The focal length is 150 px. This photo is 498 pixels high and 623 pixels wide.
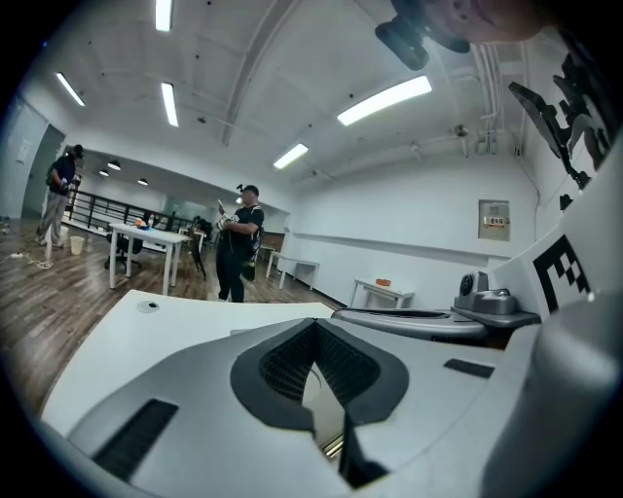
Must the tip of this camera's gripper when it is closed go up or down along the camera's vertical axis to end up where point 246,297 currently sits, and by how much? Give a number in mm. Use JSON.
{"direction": "down", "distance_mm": 768}

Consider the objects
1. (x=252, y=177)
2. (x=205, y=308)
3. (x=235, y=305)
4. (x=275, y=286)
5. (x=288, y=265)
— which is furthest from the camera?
(x=288, y=265)

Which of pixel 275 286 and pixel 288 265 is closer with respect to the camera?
pixel 275 286

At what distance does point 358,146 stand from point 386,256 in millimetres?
2235

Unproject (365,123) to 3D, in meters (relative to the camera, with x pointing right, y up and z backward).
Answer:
(0.871, 2.099, -1.988)

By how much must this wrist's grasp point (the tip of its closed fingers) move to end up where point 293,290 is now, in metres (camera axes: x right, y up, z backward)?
(-0.477, -0.949, -3.173)

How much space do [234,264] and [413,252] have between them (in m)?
2.525

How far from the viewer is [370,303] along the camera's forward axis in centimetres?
248.1

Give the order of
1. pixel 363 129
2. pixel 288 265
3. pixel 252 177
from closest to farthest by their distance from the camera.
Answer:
pixel 363 129 → pixel 252 177 → pixel 288 265

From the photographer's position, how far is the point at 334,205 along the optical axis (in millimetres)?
3574

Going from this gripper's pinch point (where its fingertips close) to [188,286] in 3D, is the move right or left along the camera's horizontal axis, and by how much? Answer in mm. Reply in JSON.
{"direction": "left", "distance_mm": 1885}

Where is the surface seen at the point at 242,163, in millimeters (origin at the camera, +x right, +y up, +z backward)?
(-2024, 2366, -3647)

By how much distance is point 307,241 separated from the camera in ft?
13.944

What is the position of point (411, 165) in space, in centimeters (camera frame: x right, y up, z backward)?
(176.0, 146.8, -219.1)

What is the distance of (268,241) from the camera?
5.857m

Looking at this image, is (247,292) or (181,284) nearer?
(181,284)

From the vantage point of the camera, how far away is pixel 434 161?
6.101 feet

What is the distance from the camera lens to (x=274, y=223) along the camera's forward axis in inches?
222.26

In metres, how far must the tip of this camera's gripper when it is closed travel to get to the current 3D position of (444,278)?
2.455

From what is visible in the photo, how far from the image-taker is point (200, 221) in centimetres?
433.0

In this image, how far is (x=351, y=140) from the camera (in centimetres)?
248.4

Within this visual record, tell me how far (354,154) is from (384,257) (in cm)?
221.4

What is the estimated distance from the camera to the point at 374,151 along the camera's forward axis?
7.846 feet

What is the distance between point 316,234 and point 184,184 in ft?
14.425

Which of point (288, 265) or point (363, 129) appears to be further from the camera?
point (288, 265)

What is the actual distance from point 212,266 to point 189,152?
3.051m

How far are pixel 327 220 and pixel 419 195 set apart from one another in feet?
7.030
